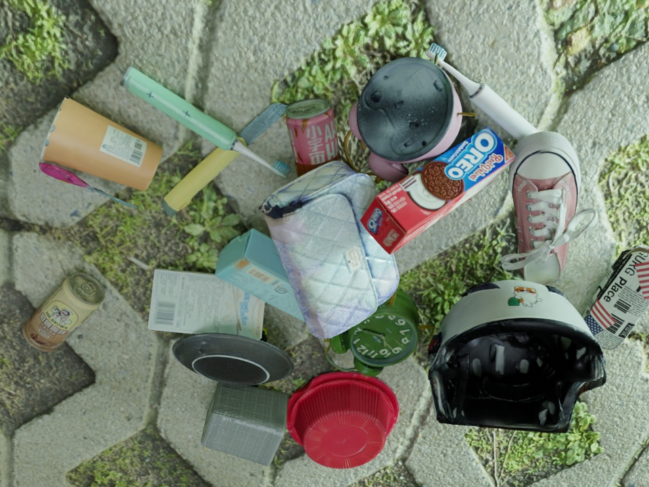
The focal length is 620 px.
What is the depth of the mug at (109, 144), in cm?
73.6
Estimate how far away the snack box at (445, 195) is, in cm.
72.6
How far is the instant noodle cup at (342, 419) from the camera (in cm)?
101.0
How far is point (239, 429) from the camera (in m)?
0.929
